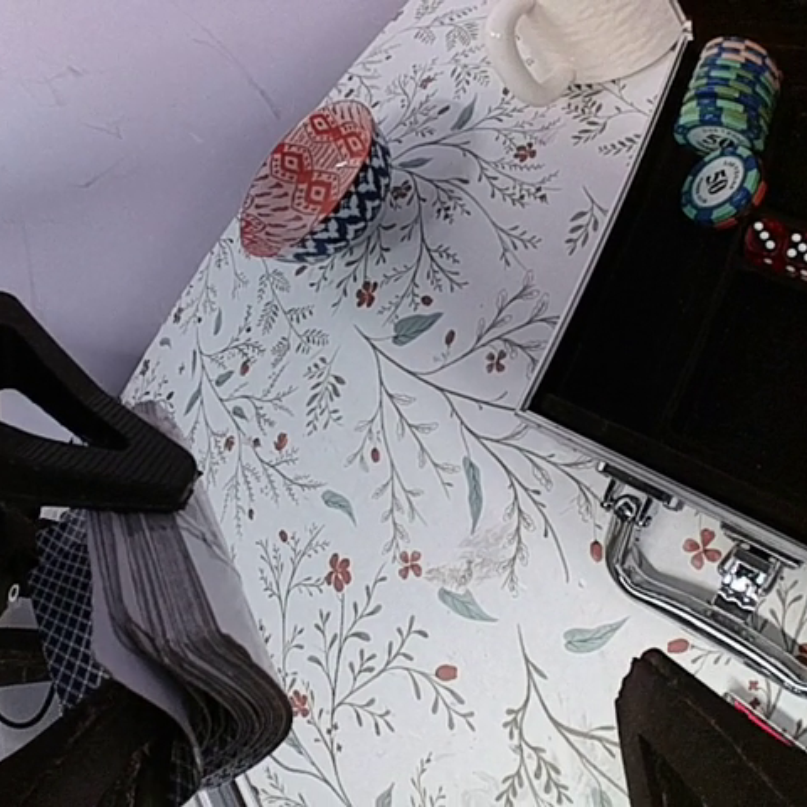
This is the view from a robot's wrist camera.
Which way should I slide the crop box to centre the cream mug, right or left?
right
Would moving the gripper left in the camera's view bring it closer to the cream mug?
no
